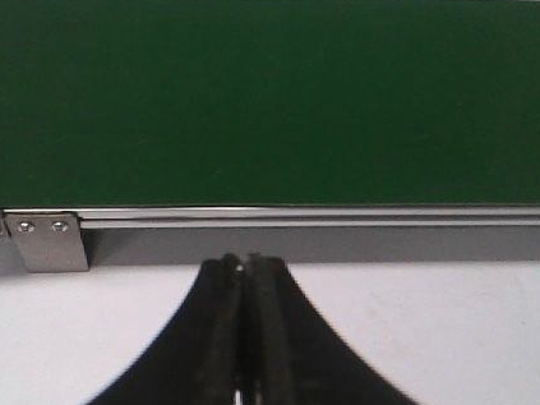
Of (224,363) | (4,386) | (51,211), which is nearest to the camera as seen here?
(224,363)

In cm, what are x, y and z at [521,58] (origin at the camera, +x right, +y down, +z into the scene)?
(15.5, -8.9, 39.3)

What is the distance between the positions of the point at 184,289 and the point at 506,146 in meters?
0.20

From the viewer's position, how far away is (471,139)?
1.168 feet

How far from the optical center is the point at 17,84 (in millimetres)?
332

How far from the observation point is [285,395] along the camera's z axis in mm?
71

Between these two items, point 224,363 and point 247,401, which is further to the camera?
point 247,401

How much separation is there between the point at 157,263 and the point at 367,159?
0.448ft

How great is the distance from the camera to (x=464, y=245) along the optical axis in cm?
40.9

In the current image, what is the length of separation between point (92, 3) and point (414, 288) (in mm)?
259

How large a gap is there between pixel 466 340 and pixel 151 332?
0.18 m

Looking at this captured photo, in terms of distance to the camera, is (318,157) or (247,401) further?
(318,157)

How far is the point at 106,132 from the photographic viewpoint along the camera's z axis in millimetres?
325

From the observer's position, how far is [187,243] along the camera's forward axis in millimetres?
382

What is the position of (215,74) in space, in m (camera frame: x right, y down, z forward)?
(-0.031, -0.073, 0.354)

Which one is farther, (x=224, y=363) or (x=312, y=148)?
(x=312, y=148)

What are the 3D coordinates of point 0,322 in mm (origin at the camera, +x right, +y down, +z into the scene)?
(-146, 65, 343)

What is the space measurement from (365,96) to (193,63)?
101 mm

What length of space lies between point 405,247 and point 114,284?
180 mm

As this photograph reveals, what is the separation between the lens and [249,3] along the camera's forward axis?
384 mm

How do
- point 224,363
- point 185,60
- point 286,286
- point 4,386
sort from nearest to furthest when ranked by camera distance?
1. point 224,363
2. point 286,286
3. point 4,386
4. point 185,60

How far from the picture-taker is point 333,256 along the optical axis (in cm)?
39.3

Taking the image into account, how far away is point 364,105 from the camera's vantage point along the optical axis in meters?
0.36
